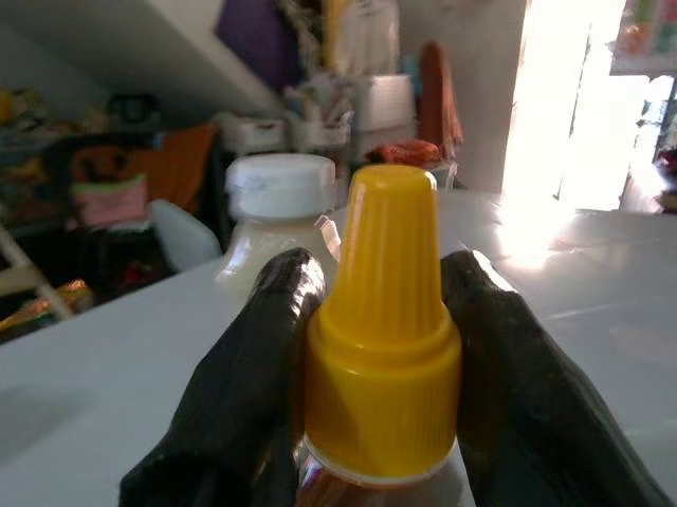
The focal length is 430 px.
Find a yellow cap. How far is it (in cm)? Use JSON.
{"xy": [384, 340], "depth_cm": 6.7}
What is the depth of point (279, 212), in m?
0.123
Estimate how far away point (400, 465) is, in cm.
7.0
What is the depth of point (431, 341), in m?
0.068
